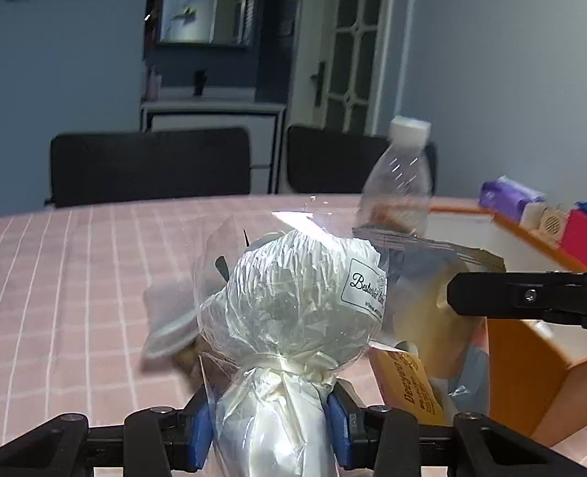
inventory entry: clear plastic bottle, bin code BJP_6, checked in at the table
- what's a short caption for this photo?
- gripper at a pink checked table
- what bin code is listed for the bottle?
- BJP_6
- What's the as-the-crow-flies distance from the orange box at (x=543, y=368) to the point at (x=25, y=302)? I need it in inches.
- 20.3 inches
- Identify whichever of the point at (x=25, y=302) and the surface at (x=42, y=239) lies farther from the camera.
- The surface at (x=42, y=239)
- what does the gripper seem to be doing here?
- it seems to be picking up or moving a shiny, clear-wrapped package.
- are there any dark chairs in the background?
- yes, there are dark chairs behind the table.
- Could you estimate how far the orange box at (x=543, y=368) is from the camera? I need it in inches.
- 9.6 inches
